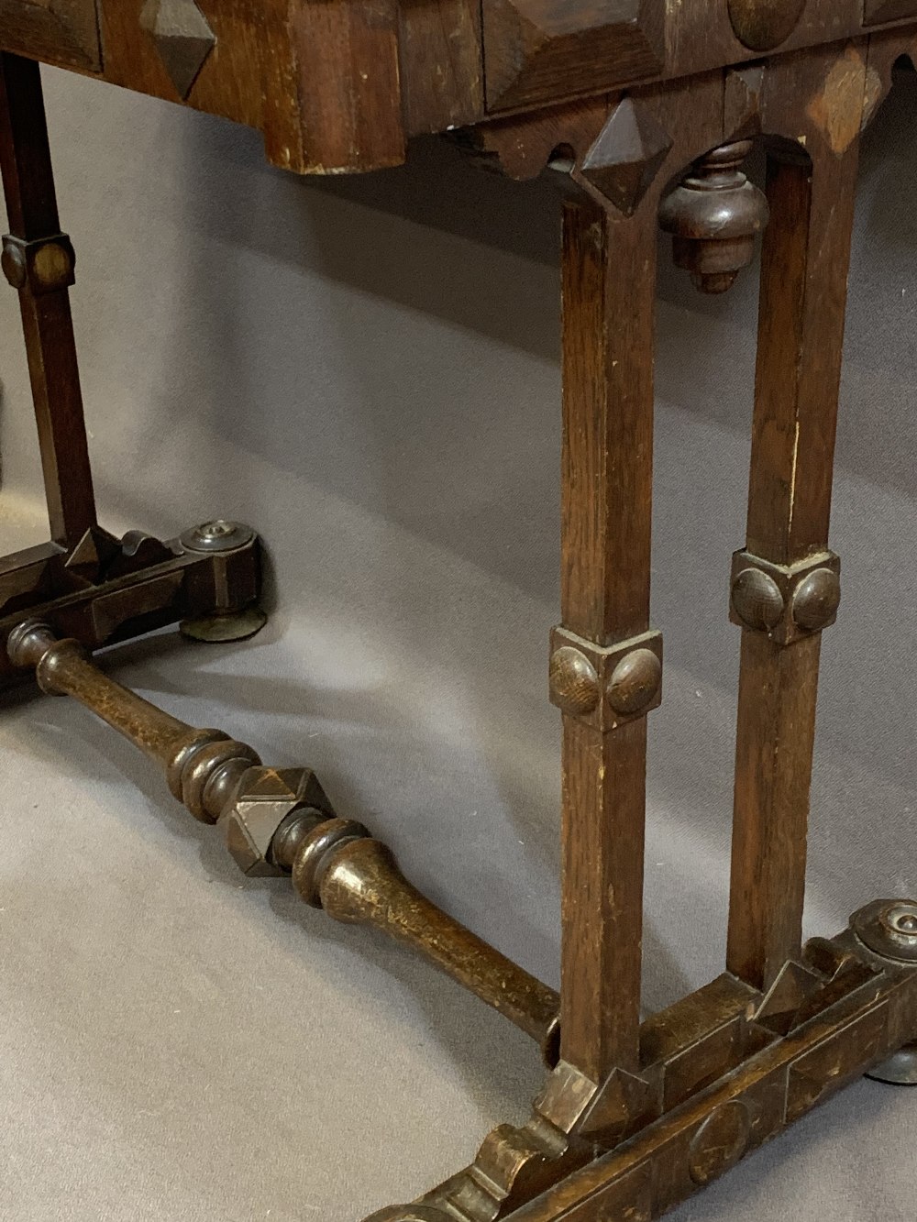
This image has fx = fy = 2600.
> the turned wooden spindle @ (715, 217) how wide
0.05 meters
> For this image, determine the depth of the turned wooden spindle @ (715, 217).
1.33 meters
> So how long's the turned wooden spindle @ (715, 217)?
0.08 meters
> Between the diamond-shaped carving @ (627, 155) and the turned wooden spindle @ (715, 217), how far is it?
0.07 meters
